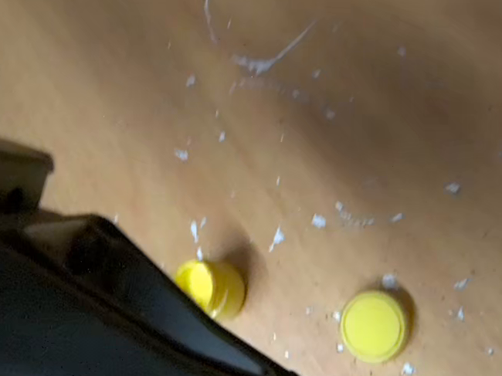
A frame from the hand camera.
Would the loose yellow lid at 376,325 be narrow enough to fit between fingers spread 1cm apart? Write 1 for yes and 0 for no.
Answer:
0
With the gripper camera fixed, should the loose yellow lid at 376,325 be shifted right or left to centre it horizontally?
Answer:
Left
